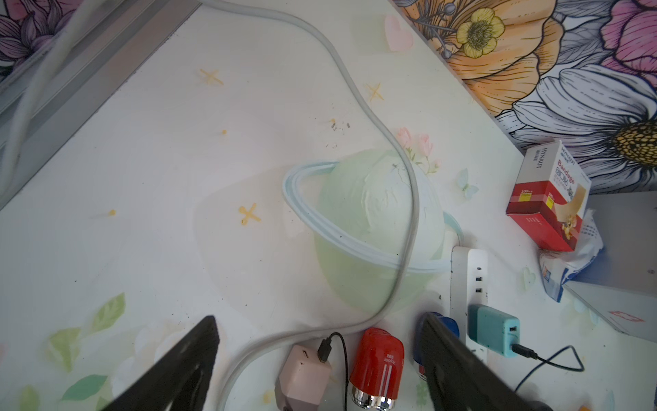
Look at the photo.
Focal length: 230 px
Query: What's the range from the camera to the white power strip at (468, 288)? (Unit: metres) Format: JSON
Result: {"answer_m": 0.304}
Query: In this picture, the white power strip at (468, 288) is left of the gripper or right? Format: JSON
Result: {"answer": "right"}
